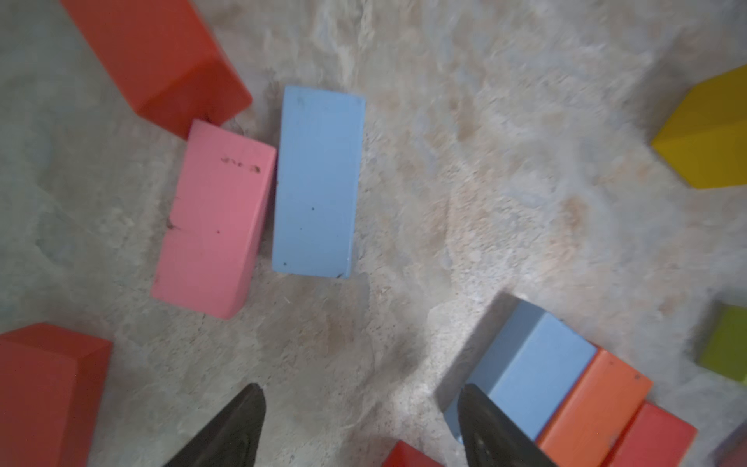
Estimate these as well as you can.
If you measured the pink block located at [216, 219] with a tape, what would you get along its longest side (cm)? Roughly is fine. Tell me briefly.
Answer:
Probably 6 centimetres.
